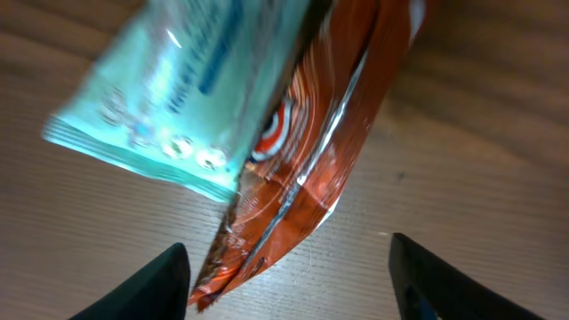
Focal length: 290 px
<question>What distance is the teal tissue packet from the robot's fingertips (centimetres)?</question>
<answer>7.0cm</answer>
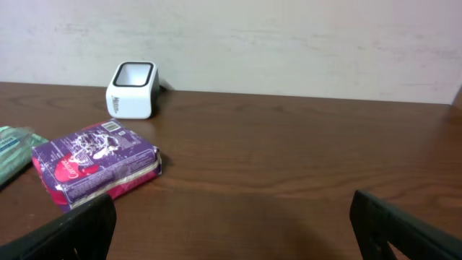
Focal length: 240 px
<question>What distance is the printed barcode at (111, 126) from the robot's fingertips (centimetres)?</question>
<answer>31.3cm</answer>
